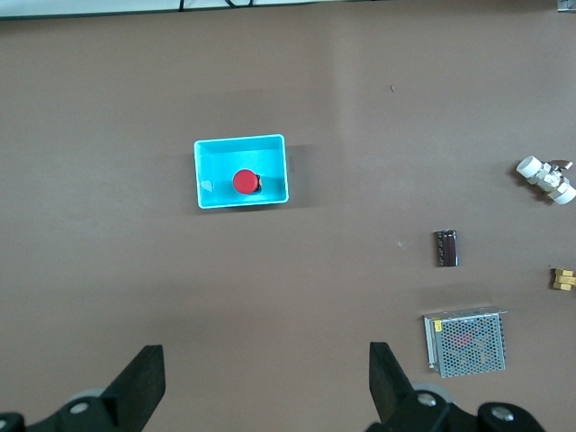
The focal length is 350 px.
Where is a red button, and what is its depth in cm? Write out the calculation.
Pixel: (245, 180)
Opposite edges: (233, 181), (258, 181)
Apparent size = 258 - 233 = 25 px
True size ≈ 3.9 cm
Distance from the camera = focal length × true size / apparent size = 350 × 3.9 / 25 = 54.6 cm
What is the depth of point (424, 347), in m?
0.62
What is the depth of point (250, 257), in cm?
62.3
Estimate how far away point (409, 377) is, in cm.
62.1
